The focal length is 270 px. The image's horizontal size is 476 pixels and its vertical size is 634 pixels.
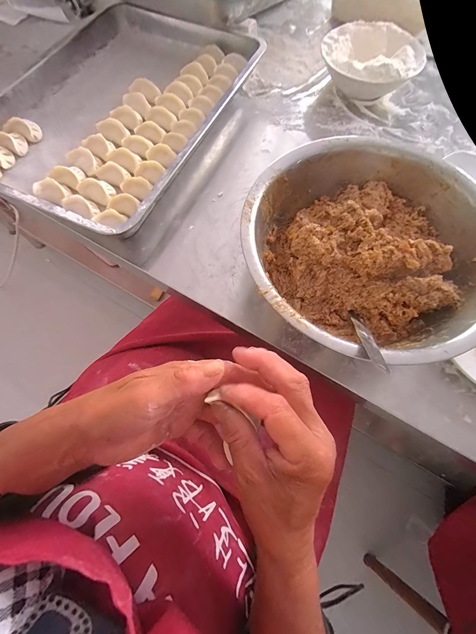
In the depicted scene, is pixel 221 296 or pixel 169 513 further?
pixel 221 296

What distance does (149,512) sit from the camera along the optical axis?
22.3 cm

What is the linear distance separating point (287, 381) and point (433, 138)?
0.529 metres

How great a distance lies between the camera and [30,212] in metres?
0.912

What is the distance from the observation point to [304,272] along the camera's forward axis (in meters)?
0.337

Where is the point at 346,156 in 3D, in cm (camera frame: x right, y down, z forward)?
(13.8, -20.5, 35.0)

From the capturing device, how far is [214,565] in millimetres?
222

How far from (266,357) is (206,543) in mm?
170

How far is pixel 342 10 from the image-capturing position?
56.4cm

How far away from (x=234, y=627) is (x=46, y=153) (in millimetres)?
640

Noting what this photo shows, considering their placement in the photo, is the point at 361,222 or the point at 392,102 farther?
the point at 392,102

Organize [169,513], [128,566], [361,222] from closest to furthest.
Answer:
[128,566]
[169,513]
[361,222]

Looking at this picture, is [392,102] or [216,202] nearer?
[216,202]

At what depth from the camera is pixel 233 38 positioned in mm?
504

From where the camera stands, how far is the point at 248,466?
0.556ft

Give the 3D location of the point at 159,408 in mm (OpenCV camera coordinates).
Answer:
(-48, 55, 167)

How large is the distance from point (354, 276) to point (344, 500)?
0.842 metres

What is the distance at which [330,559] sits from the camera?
77.3 centimetres

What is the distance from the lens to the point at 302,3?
0.625 metres

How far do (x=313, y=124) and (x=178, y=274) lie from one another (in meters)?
0.365

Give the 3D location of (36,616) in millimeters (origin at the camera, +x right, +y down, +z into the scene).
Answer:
(-116, 173, 158)

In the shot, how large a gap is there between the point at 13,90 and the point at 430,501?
4.150 ft

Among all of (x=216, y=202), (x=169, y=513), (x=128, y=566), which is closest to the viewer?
(x=128, y=566)
